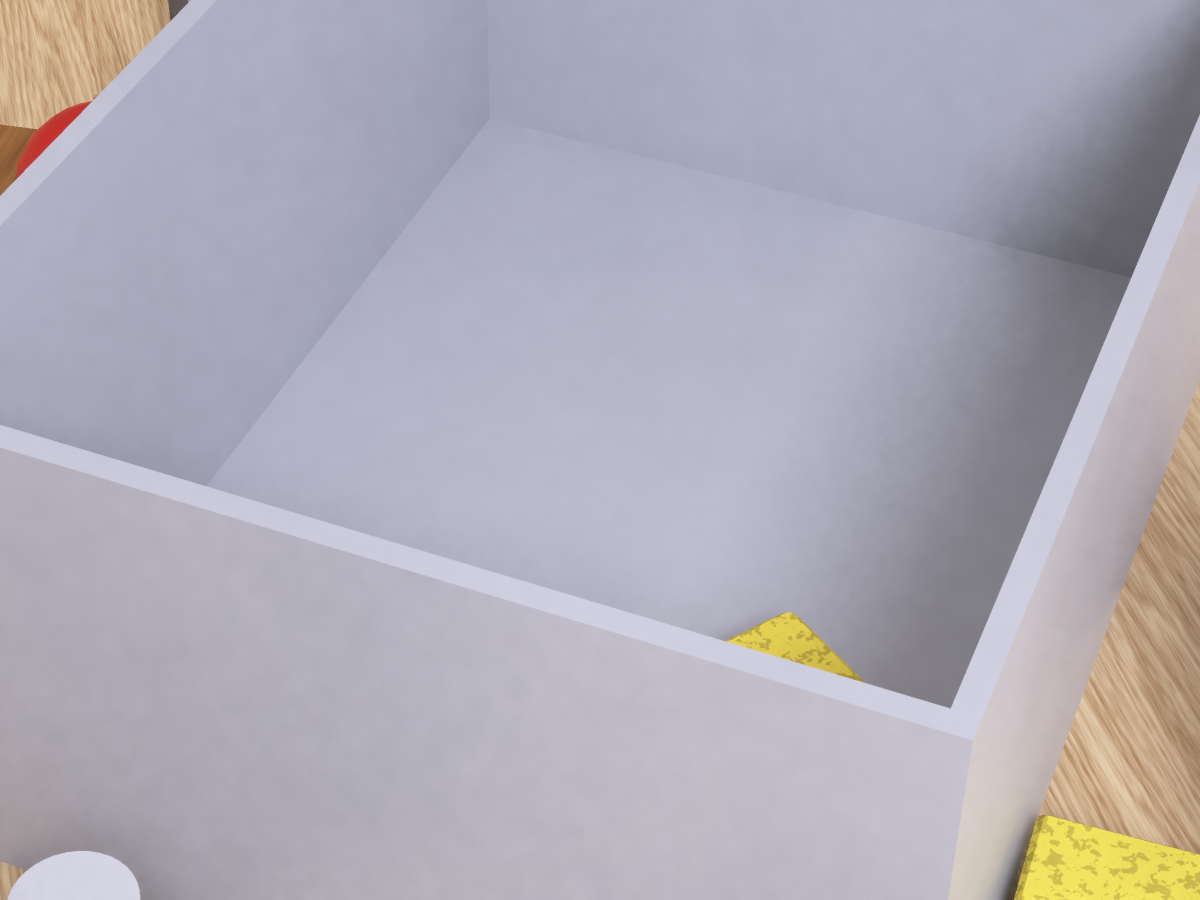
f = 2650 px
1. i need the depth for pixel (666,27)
980 millimetres
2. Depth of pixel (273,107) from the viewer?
852 millimetres
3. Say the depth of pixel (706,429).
905 millimetres
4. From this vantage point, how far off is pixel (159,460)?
841 millimetres
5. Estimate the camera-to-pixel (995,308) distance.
956 millimetres
